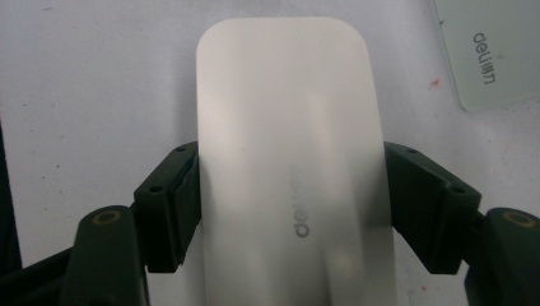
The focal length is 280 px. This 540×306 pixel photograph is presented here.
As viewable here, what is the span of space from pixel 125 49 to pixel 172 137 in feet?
0.14

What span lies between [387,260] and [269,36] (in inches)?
3.21

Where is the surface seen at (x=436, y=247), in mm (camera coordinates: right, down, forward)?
(44, 25, 72)

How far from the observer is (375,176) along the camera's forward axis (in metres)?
0.09

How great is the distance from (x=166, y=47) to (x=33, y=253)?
97 mm

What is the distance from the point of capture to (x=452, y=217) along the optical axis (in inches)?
2.69

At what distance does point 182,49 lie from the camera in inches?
4.69

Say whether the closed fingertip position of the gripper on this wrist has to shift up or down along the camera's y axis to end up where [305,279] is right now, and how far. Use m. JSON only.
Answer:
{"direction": "down", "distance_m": 0.032}

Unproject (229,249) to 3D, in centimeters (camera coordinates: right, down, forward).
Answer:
(-1.2, 2.9, 8.4)

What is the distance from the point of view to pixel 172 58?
0.388 ft

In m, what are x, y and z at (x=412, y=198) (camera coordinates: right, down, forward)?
(0.042, 0.013, 0.080)

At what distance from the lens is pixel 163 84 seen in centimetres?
11.7

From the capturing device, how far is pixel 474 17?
0.394ft

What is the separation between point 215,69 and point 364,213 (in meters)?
0.07

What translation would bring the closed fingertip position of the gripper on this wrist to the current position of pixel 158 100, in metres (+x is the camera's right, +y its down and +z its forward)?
(-0.056, -0.029, 0.004)

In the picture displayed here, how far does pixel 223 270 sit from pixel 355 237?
4.2cm

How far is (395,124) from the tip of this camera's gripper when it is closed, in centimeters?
5.5

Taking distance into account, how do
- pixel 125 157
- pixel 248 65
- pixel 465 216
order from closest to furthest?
pixel 465 216 → pixel 248 65 → pixel 125 157

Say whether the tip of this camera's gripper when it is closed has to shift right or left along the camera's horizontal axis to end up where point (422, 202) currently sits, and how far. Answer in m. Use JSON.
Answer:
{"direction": "right", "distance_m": 0.034}

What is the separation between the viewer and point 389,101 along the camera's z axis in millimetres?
128

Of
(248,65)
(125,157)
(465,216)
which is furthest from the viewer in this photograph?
(125,157)

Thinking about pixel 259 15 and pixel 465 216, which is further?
pixel 259 15

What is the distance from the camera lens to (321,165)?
0.09 meters

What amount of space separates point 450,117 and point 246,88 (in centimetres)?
10.2

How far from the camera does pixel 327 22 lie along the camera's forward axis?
93mm

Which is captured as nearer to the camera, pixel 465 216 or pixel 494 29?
pixel 465 216

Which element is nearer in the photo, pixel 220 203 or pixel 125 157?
pixel 220 203
